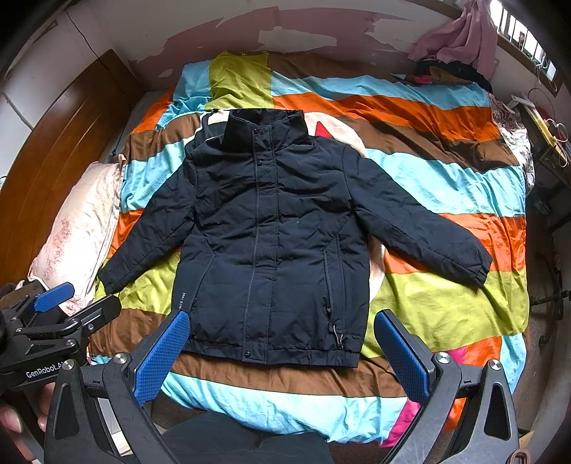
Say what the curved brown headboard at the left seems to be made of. It seems to be made of wood.
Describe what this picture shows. A dark padded jacket lies spread out on a bed with a colourful striped cover, with a pillow and a brown headboard to the left and black gripper fingers with blue pads in the foreground.
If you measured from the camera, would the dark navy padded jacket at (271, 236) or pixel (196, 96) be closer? The dark navy padded jacket at (271, 236)
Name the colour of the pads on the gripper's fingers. The pads on the gripper's fingers are bright blue.
